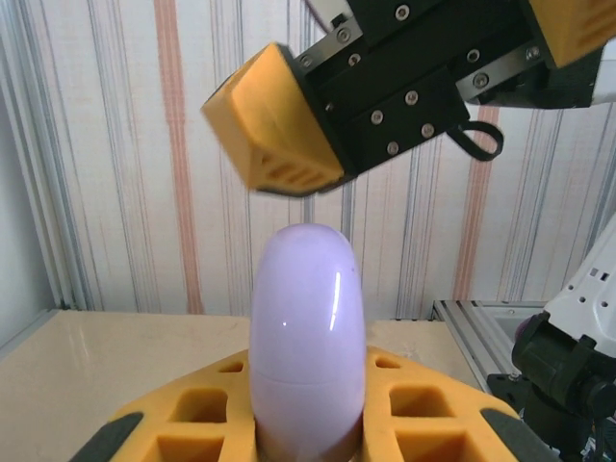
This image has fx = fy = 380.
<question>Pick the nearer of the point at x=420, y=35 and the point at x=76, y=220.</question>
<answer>The point at x=420, y=35.</answer>
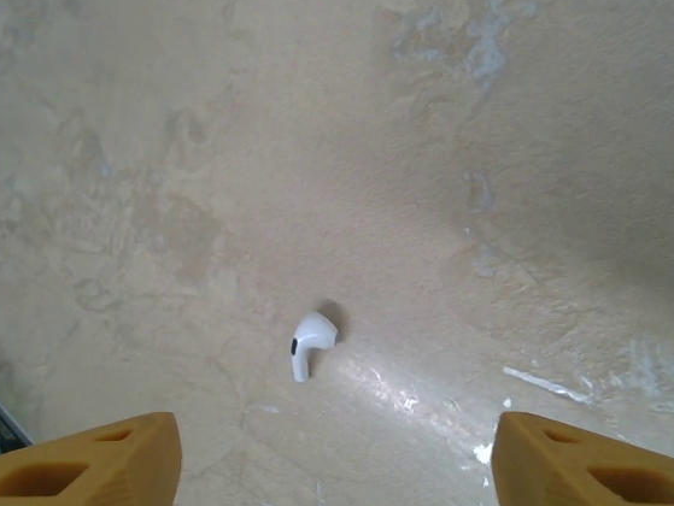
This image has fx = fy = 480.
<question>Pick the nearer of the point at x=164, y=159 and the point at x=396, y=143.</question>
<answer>The point at x=396, y=143.</answer>
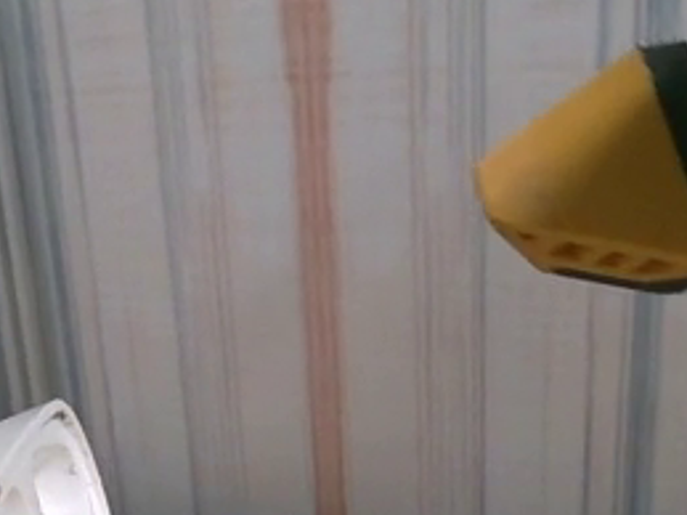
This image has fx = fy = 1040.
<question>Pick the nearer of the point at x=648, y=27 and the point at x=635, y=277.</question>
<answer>The point at x=635, y=277.</answer>
